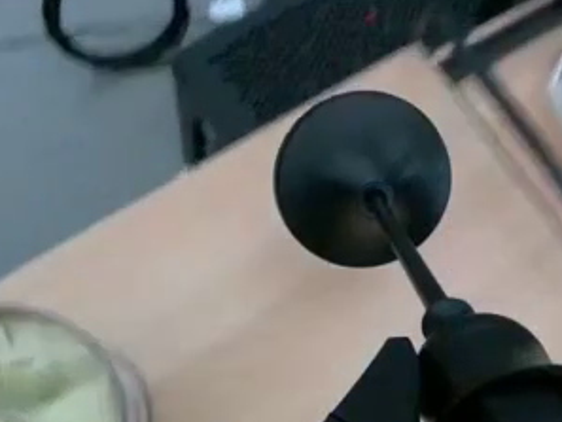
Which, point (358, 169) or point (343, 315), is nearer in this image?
point (358, 169)

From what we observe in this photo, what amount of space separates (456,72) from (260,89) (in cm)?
41.5

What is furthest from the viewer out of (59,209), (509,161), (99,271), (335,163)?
(59,209)

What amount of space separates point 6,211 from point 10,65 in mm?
309

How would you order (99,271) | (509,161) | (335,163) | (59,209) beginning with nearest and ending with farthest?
(335,163) < (99,271) < (509,161) < (59,209)

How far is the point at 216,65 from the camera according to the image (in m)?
0.75

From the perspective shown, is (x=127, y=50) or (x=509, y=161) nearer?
(x=509, y=161)

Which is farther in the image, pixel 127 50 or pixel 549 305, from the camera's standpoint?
pixel 127 50

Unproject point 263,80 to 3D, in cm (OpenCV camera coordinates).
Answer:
(-1.7, -15.6, 75.8)

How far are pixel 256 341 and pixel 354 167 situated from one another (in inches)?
5.41

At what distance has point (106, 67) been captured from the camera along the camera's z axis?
52.59 inches

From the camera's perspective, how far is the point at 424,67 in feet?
1.11

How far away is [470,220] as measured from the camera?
31.5cm

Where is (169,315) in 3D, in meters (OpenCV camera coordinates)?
(-0.050, 0.048, 0.286)

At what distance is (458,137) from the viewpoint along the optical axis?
0.33 m

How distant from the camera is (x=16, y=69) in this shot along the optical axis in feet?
4.39

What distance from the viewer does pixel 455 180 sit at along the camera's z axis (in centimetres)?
32.1

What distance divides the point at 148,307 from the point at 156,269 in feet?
0.06

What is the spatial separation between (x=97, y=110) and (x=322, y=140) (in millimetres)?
1228

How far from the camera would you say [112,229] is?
0.30m

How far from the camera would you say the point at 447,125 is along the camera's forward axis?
1.082 ft

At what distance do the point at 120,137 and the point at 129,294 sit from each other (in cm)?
107.6

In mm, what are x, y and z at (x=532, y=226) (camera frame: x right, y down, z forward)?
(137, 8, 319)
